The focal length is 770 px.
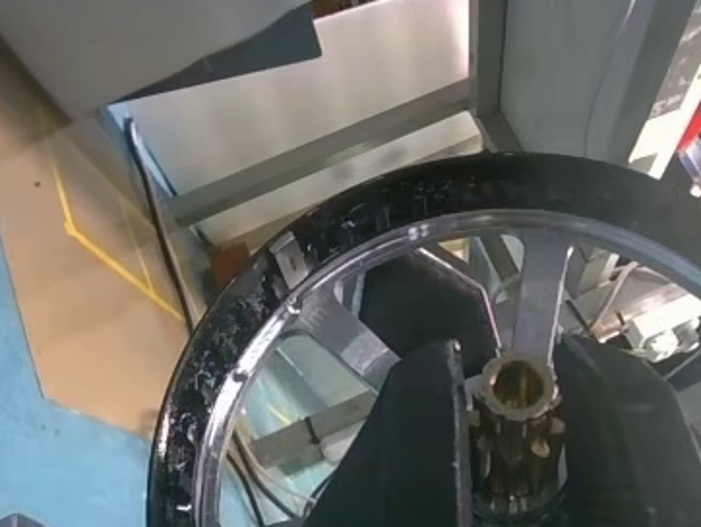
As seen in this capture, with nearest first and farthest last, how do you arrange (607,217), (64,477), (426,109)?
(607,217), (64,477), (426,109)

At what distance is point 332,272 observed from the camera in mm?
111

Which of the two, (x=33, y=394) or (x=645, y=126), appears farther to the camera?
(x=645, y=126)

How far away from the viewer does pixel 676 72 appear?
21.34 inches

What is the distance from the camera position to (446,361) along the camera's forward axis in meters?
0.08

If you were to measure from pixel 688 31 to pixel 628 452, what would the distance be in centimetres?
49.3

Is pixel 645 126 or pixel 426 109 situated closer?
pixel 645 126

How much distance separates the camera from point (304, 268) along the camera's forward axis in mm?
112

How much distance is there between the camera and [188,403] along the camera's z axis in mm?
114

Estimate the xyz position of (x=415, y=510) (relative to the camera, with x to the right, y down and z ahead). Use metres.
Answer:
(0.006, 0.021, 0.064)

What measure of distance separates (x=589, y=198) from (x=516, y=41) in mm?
837

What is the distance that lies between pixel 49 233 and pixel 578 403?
644 millimetres

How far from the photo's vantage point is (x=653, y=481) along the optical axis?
6.5 centimetres

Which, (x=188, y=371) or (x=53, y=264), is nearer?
(x=188, y=371)

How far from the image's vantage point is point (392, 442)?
73 millimetres

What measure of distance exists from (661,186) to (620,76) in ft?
1.71

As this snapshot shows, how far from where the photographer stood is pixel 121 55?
877 millimetres

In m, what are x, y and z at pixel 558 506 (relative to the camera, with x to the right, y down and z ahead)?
(0.024, 0.029, 0.087)

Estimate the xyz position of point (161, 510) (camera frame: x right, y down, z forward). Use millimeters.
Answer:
(-28, 36, 113)

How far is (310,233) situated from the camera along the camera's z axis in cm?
11.5

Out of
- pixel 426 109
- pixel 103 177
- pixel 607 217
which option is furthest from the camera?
pixel 426 109

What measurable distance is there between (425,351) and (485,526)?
0.074 feet

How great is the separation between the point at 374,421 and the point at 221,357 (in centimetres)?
4.1
